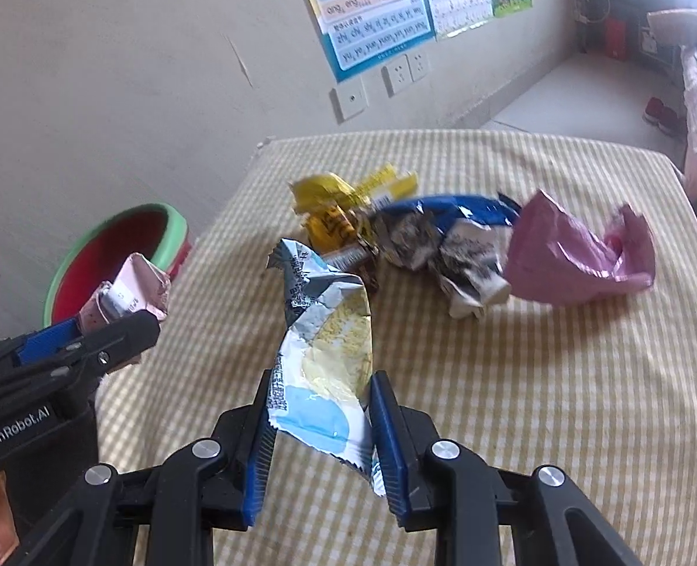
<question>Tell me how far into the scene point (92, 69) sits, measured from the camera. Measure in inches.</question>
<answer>15.3</answer>
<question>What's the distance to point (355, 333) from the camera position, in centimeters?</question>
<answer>11.6</answer>
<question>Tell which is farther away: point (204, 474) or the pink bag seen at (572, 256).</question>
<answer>pink bag seen at (572, 256)</answer>
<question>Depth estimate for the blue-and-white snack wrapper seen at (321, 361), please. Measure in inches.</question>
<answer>4.1</answer>
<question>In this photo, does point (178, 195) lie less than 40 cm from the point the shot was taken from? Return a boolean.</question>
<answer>false</answer>
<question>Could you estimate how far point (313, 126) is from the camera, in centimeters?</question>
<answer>75.0</answer>
